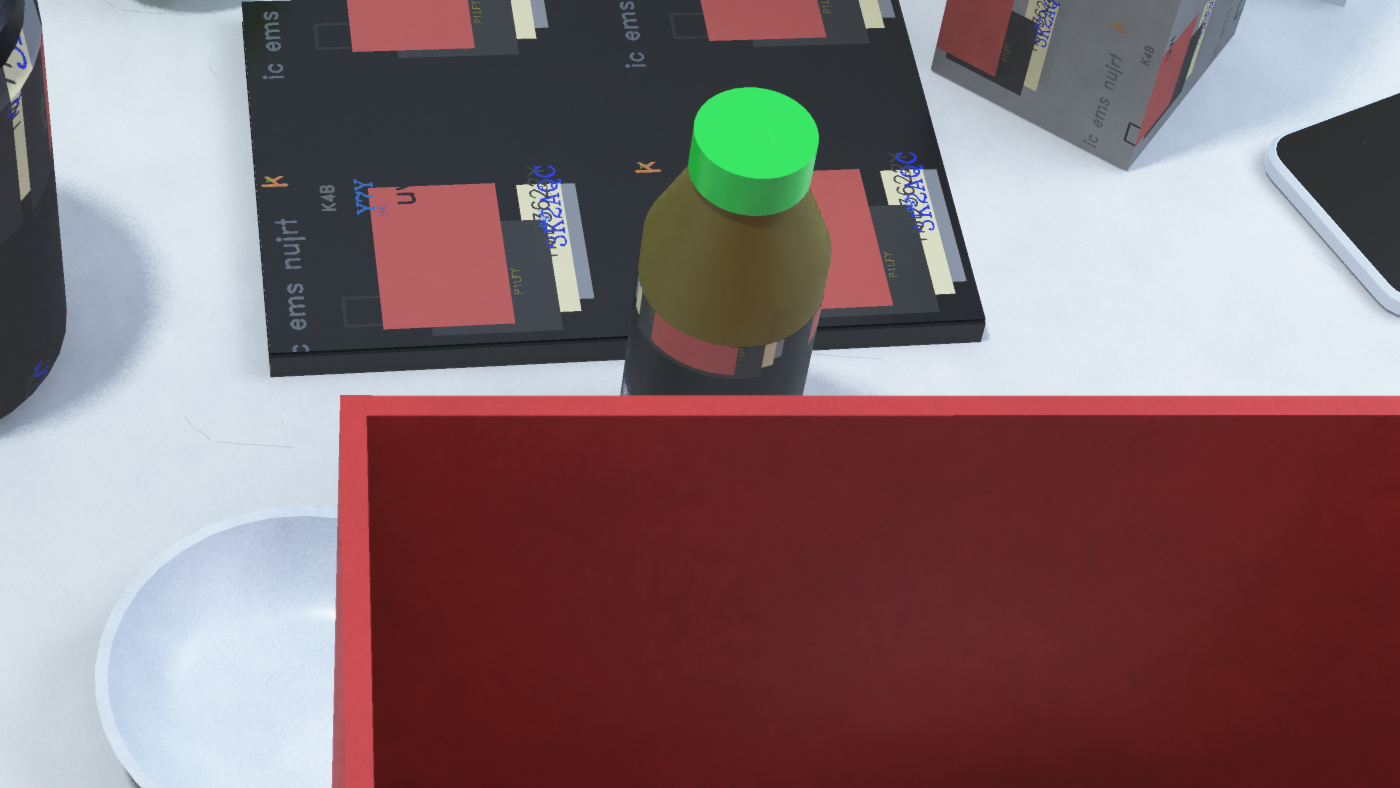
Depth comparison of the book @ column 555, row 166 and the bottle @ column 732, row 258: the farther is the book.
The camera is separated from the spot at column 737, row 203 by 711mm.
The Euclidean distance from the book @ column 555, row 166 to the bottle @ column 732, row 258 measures 152mm.
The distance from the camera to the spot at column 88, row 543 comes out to 773mm.
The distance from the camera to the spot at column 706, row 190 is 714mm.
